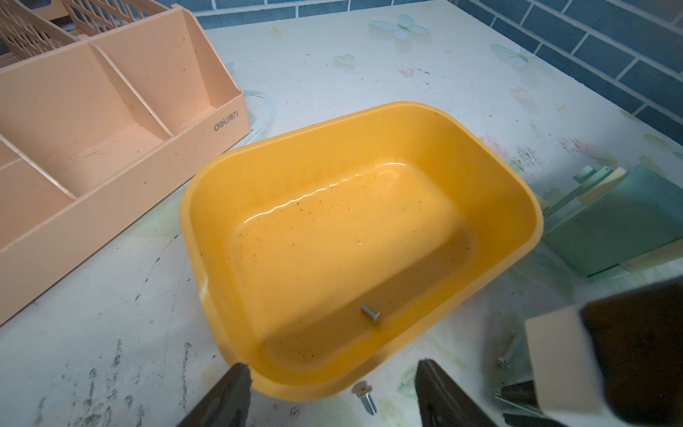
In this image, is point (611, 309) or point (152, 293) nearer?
point (611, 309)

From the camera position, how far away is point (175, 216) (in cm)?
21.9

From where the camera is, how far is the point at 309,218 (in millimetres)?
230

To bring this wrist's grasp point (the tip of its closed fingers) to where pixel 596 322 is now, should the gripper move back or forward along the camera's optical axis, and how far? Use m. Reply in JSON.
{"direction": "back", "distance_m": 0.025}

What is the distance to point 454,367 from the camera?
182mm

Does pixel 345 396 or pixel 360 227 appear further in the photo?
pixel 360 227

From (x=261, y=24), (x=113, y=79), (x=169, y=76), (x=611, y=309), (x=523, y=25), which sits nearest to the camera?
(x=611, y=309)

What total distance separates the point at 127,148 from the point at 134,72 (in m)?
0.061

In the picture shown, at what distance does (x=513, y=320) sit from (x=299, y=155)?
22.9cm

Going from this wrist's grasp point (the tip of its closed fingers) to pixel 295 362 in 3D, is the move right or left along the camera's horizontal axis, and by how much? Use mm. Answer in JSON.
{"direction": "left", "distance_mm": 27}

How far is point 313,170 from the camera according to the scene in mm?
232

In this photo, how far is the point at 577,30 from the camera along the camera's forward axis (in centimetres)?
46.5

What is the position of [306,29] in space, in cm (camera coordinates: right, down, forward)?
(-5.0, -33.3, 43.1)

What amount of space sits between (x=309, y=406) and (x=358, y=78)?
0.394m

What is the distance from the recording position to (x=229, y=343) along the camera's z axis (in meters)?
0.116

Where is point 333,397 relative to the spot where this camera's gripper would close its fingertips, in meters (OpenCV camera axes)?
(-0.001, 0.060, 0.070)

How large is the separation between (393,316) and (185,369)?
0.509 ft

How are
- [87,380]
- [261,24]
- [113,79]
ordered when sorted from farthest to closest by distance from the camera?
[261,24], [113,79], [87,380]

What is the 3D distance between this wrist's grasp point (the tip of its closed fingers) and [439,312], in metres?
0.071

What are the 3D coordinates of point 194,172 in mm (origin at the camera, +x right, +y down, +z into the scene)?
(-138, -50, 236)

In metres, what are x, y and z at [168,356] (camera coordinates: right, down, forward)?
(-0.117, 0.085, 0.168)

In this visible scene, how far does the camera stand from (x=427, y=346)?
18.7 centimetres

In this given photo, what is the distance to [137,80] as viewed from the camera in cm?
21.1

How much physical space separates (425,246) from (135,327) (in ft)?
0.798

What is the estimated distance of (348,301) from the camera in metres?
0.195

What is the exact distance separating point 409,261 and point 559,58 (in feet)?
2.005

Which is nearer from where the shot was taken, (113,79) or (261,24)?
(113,79)
